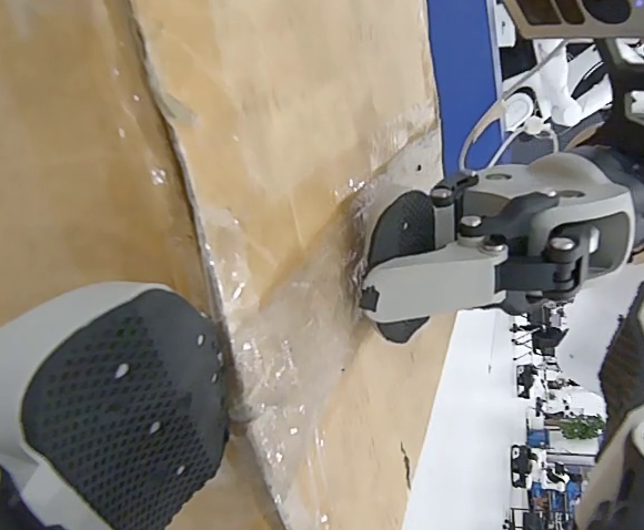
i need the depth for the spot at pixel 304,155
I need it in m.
Approximately 0.159 meters.
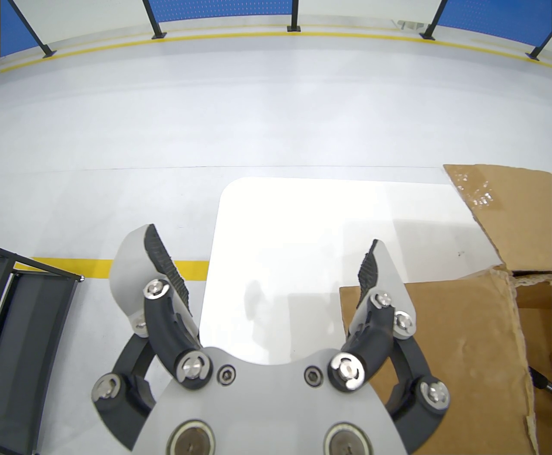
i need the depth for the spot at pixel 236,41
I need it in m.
Approximately 1.924 meters.
